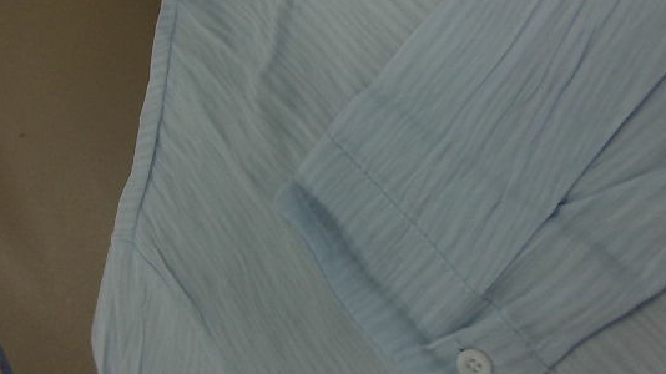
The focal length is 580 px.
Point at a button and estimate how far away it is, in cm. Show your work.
Pixel: (473, 365)
Opposite edges: (457, 365), (492, 365)
Span in pixels = 492 - 457 = 35 px
Actual span ≈ 1.3 cm
Distance from the camera = focal length · actual span / span in pixels = 580 · 1.3 / 35 = 21.5 cm
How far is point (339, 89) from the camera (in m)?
0.251
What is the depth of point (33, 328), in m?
0.367
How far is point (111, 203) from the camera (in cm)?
33.0
